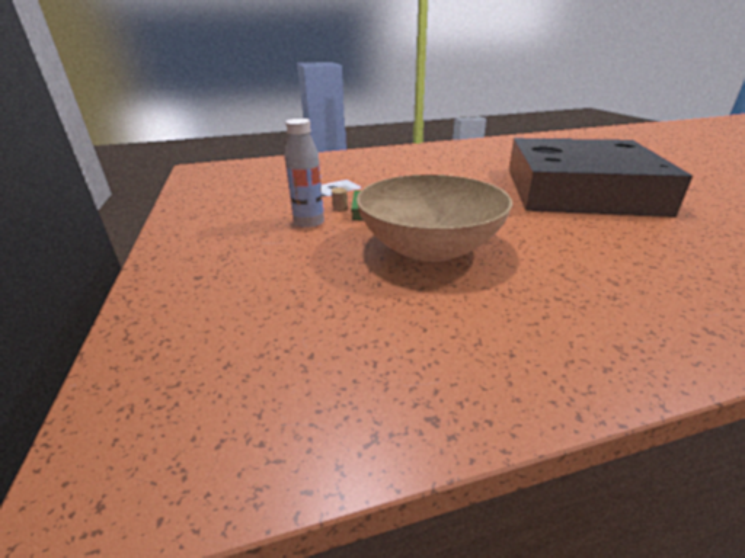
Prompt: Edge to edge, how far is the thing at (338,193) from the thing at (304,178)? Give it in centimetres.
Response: 2.7

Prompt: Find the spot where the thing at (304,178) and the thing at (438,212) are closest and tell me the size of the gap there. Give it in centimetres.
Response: 7.6

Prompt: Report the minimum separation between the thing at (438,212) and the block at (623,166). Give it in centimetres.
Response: 10.1

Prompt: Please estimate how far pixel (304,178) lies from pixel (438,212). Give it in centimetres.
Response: 18.6

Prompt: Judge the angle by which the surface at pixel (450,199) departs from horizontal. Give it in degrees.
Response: 56

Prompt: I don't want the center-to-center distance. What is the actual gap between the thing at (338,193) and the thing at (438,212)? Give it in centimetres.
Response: 8.6

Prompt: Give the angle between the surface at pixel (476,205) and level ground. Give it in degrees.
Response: 57

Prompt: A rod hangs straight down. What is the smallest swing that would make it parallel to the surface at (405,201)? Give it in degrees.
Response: 36

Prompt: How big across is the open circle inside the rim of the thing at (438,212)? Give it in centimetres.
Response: 17.4

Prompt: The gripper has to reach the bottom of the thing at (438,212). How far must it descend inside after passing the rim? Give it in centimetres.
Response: 6.3

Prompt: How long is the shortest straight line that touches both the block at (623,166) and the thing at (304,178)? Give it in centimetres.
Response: 29.9

